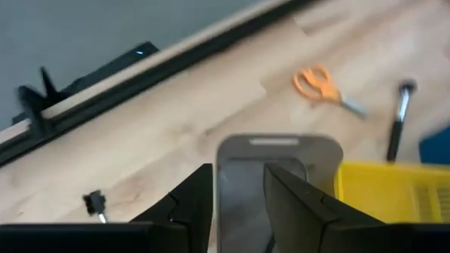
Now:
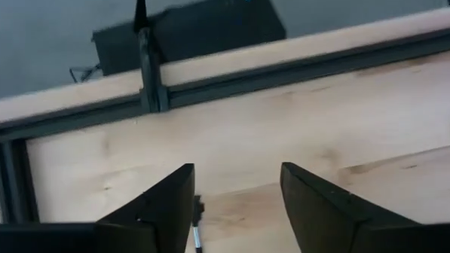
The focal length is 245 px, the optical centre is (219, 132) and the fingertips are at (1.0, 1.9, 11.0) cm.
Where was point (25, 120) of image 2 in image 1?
out of view
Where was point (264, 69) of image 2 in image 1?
[119, 86]
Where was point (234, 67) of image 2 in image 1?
[96, 92]
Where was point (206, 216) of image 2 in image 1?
[109, 204]
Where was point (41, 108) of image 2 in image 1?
out of view
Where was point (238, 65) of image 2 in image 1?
[99, 90]
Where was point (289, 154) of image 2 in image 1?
[158, 138]
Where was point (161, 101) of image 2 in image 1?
[47, 129]
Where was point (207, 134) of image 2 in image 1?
[93, 144]
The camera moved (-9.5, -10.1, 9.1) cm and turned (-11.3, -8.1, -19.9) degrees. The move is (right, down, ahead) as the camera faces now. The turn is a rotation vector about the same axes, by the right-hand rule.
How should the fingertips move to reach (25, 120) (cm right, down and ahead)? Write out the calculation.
Same point in image 1: out of view, so can't triangulate
Depth by eye ≈ 23.2 cm
Right of the camera ≈ -18.6 cm
Down from the camera ≈ -1.1 cm
From the fingertips = (right, down, depth) - fingertips = (-18.6, -1.1, 23.2) - (1.0, 1.9, 11.0) = (-19.6, -3.0, 12.2) cm
Is that point where the fingertips would close? no
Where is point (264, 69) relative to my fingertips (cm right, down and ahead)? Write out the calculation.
Same point in image 1: (119, 86)
Lens distortion: small
With the camera's turn undone = (119, 86) rotated by (11.3, 8.1, 19.9) degrees = (182, 10)
Shift in x = 182 - 264 = -82 px
Pixels from centre = 182 - 219 = -37 px
Depth = (focal length * move right - pixels from centre * move ahead) / shift = (245 * (-9.5) - (-37) * 9.1) / (-82) = (-2327.5 - (-336.7)) / (-82) = -1990.8 / (-82) = 24.3 cm
Right of the camera = (x - centre x) * depth / focal length = (264 - 219) * 24.3 / 245 = 4.5 cm
Down from the camera = (y - centre y) * depth / focal length = (69 - 132) * 24.3 / 245 = -6.2 cm
From the fingertips = (right, down, depth) - fingertips = (4.5, -6.2, 24.3) - (1.0, 1.9, 11.0) = (3.5, -8.1, 13.3) cm
Is that point where the fingertips would close? no
